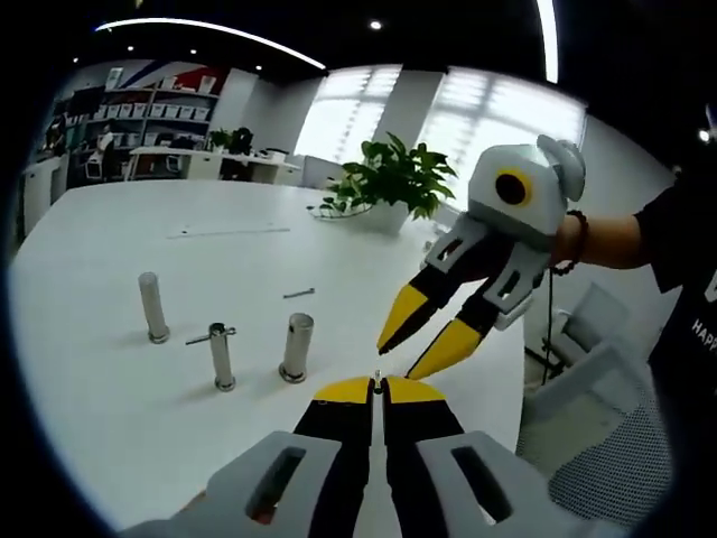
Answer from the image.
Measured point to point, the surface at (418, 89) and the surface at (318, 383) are 3.43 m apart.
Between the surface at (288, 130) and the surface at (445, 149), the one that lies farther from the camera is the surface at (288, 130).
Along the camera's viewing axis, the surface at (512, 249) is 0.15 m out.
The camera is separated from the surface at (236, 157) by 2.63 m.
